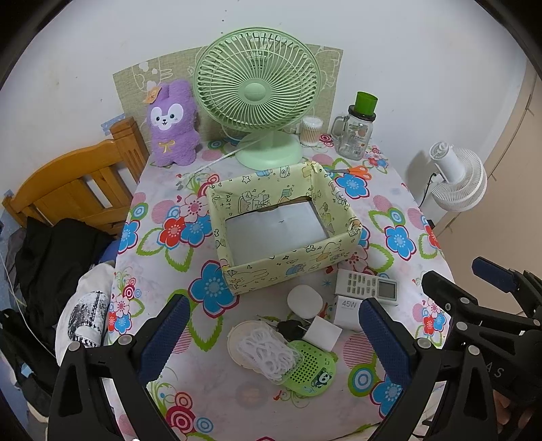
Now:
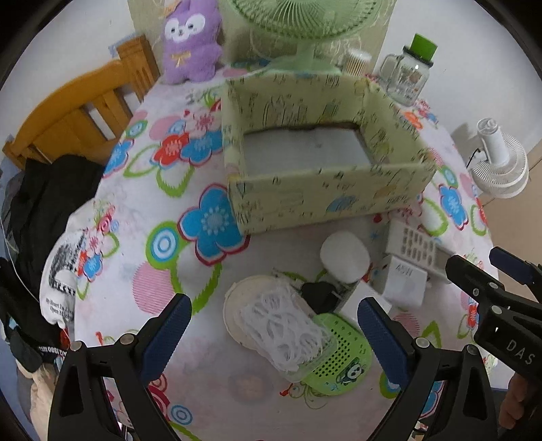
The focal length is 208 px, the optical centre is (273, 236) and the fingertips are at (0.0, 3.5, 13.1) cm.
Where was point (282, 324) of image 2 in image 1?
[266, 349]
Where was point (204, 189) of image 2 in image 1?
[203, 264]
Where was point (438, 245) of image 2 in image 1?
[381, 279]
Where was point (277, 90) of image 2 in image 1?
[246, 187]
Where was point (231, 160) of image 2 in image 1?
[222, 256]
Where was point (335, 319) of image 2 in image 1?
[303, 343]
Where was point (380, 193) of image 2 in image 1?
[320, 258]
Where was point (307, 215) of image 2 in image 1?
[274, 279]
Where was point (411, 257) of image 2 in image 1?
[356, 293]
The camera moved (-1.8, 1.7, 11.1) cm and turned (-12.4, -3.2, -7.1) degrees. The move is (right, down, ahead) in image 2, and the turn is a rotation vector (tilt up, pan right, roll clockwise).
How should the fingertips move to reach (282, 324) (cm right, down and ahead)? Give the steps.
Same point in image 1: (266, 349)
Lens distortion: too large to triangulate
Depth ≈ 16.9 cm
Right of the camera ≈ 0.8 cm
Down from the camera ≈ 7.6 cm
Offset = (right, down, depth) − fingertips = (0.8, 7.6, 16.9) − (0.0, 3.5, 13.1) = (0.8, 4.1, 3.8) cm
Would closing now pinch that exact spot? no
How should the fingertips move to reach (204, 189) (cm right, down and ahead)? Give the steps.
Same point in image 1: (203, 264)
Lens distortion: too large to triangulate
Depth ≈ 24.3 cm
Right of the camera ≈ -8.5 cm
Down from the camera ≈ -5.9 cm
Offset = (right, down, depth) − fingertips = (-8.5, -5.9, 24.3) − (0.0, 3.5, 13.1) = (-8.5, -9.4, 11.2) cm
Would closing now pinch that exact spot? no
